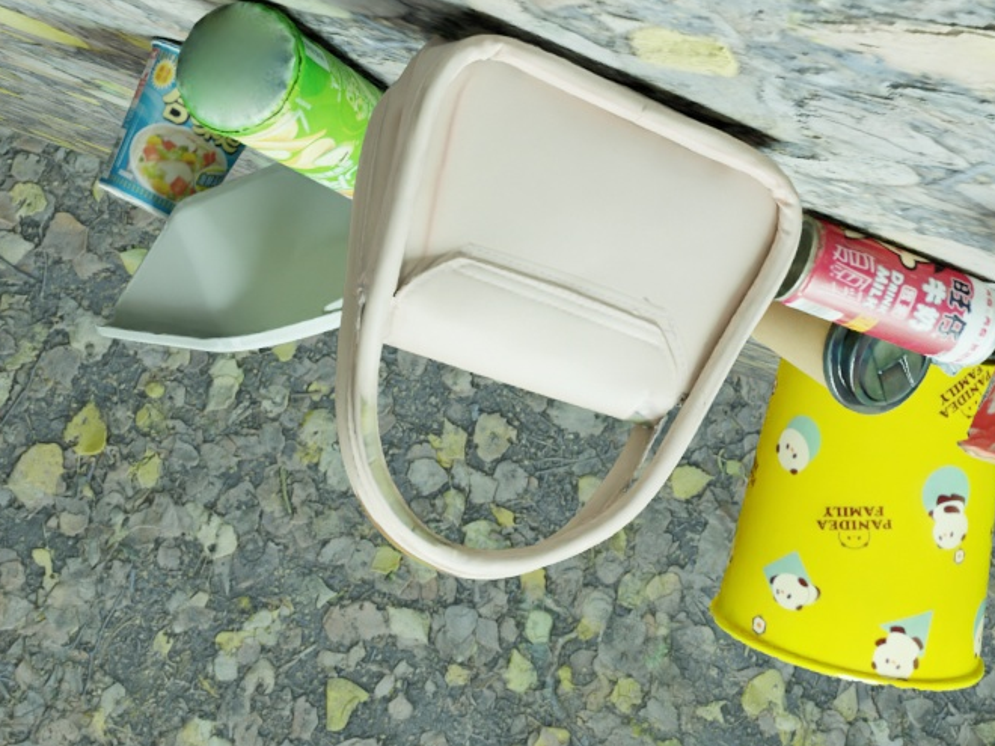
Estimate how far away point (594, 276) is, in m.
0.584
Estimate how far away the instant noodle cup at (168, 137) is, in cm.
96.8
